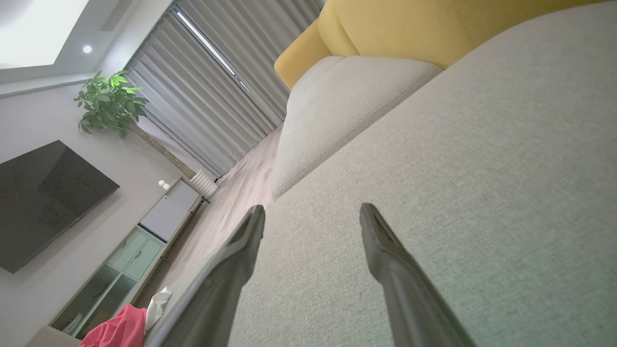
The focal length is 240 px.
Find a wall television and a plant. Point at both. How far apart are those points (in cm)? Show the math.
Wall television: pixel (43, 202), depth ≈ 188.3 cm
Plant: pixel (111, 99), depth ≈ 267.0 cm
Gap across the image ≈ 116.9 cm
Depth gap = 267.0 - 188.3 = 78.7 cm
Distance = √(gap across the image² + depth gap²) = √(116.9² + 78.7²) = 140.9 cm
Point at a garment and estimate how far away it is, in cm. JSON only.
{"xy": [118, 328], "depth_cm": 41.8}
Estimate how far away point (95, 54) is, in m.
2.990
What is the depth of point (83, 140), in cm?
255.8
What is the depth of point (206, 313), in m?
0.062
